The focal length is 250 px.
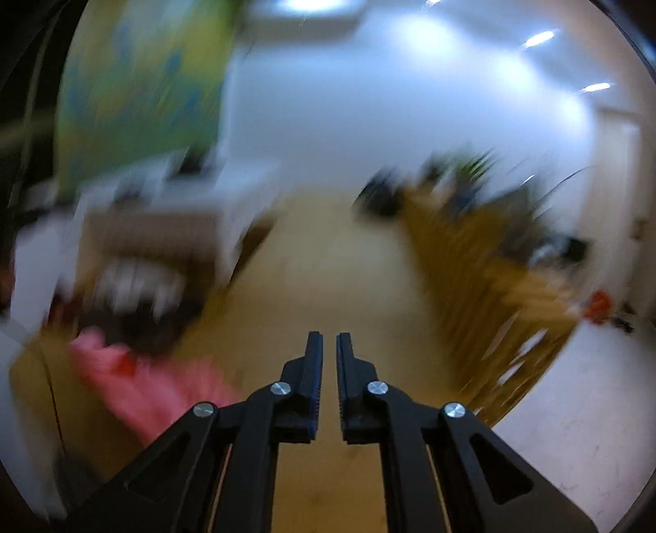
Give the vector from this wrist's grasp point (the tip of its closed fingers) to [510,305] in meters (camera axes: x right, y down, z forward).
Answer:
(0.361, 0.035, 0.274)

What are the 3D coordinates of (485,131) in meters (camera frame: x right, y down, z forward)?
(1.231, -1.085, 1.476)

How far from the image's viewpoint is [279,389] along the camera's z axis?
75mm

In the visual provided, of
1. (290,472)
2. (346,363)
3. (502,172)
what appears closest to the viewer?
(346,363)

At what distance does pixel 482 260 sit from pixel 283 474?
64.1 cm

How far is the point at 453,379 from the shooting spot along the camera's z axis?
0.533 metres

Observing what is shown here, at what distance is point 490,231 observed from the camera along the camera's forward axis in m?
0.602

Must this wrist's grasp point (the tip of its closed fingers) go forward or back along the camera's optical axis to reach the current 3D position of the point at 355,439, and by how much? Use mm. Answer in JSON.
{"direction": "back", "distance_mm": 63}

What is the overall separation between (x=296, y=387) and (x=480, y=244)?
71.0cm

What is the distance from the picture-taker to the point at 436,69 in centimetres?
131.8

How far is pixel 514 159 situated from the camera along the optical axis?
1514mm

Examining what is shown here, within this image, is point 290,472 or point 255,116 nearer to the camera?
point 290,472

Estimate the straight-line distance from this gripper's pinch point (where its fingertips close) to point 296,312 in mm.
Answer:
610

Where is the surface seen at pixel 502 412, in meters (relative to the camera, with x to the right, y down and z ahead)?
(0.413, 0.338, 0.420)

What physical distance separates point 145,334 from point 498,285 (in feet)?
2.711

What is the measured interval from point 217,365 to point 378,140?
5.829ft

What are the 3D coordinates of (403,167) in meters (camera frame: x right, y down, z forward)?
(0.566, -0.777, 1.750)

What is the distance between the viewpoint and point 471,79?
1.290 m

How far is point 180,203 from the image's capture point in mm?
638

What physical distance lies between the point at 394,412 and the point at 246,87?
87.51 inches

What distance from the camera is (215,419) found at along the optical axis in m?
0.061

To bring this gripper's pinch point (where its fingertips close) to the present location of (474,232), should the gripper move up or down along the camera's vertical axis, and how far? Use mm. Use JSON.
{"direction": "up", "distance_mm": 146}

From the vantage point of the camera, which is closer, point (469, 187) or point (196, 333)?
point (196, 333)

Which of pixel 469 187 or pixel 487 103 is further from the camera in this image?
pixel 487 103

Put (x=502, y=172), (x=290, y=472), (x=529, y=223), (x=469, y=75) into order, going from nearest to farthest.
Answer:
1. (x=290, y=472)
2. (x=529, y=223)
3. (x=469, y=75)
4. (x=502, y=172)

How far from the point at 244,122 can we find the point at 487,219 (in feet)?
6.209

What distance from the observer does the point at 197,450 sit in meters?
0.047
